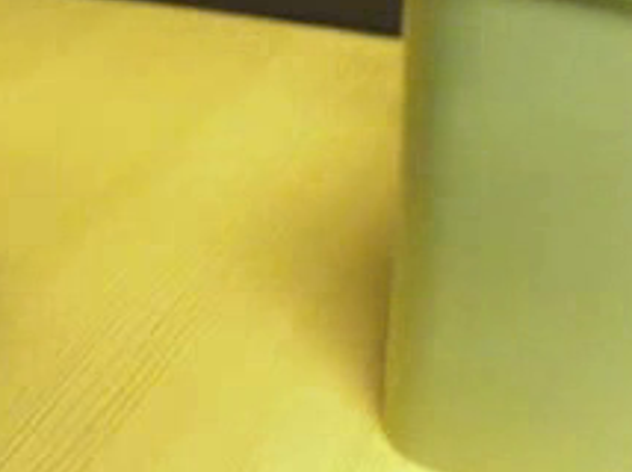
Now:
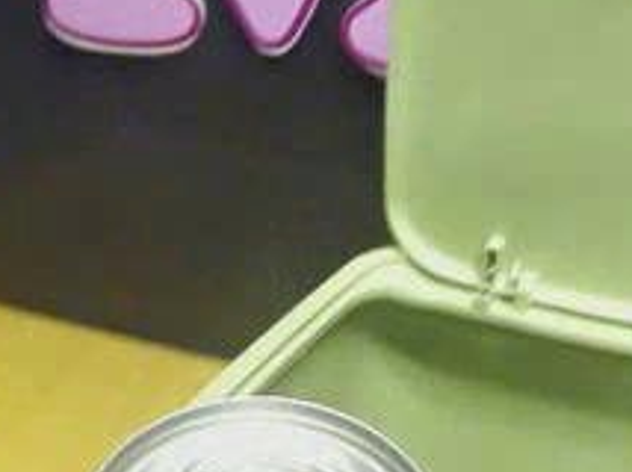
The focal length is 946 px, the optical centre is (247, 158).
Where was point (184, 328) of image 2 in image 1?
[308, 0]
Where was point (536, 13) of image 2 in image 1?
out of view
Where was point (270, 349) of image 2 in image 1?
out of view
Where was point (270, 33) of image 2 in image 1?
out of view
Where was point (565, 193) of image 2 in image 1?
out of view
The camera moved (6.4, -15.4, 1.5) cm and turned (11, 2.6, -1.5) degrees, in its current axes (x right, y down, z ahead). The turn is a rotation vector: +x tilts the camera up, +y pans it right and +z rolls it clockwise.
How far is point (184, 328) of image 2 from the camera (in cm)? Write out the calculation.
Match in image 1: (308, 0)
Lens distortion: too large to triangulate
Depth by eye ≈ 74.6 cm
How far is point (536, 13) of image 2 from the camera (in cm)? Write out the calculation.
Match in image 1: out of view, so can't triangulate
Depth by eye ≈ 33.9 cm
